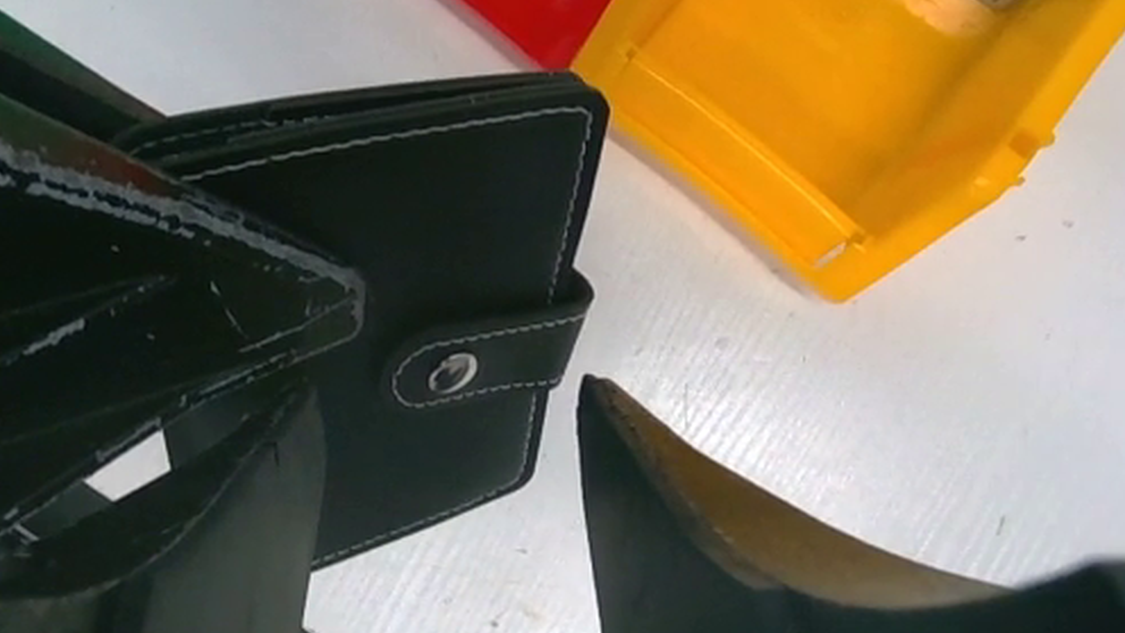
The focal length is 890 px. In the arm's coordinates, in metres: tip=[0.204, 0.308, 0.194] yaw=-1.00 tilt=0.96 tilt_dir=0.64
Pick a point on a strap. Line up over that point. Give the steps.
Strap: at (463, 361)
Spot straight below the gripper: (459, 393)
Offset right in the image ≈ 0.002 m
Offset up in the image ≈ 0.006 m
Image right, in the arm's axes = (cos(yaw), sin(yaw)) = (cos(-1.00), sin(-1.00)) = (0.540, -0.841)
Image up, in the arm's axes = (-sin(yaw), cos(yaw)) = (0.841, 0.540)
Move = offset right · image right + offset up · image up = 0.002 · (0.540, -0.841) + 0.006 · (0.841, 0.540) = (0.006, 0.002) m
Target = tip + move = (0.204, 0.308) + (0.006, 0.002) = (0.210, 0.310) m
Length of the move = √(0.006² + 0.002²) = 0.006 m
Already lined up (within 0.02 m)? 0.006 < 0.02, so yes
